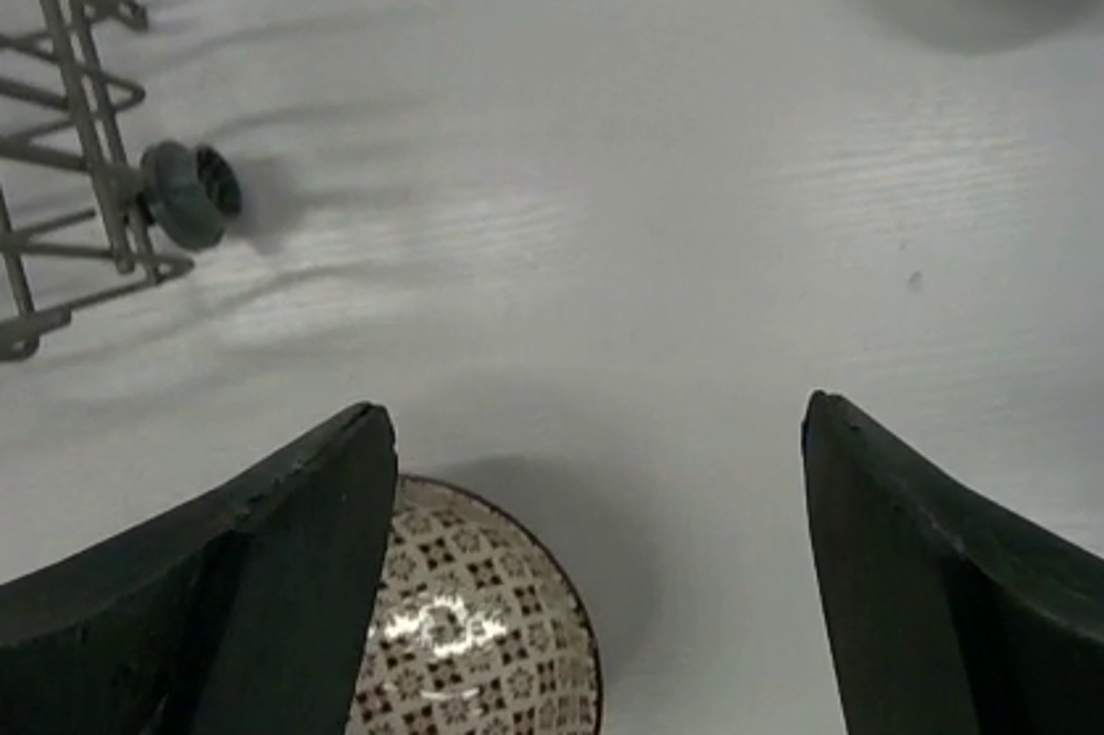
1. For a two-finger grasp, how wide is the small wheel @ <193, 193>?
The small wheel @ <193, 193>: about 3.0 cm.
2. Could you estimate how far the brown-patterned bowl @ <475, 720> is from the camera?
About 29.3 cm from the camera.
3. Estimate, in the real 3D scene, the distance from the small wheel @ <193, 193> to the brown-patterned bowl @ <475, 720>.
Approximately 17.6 cm.
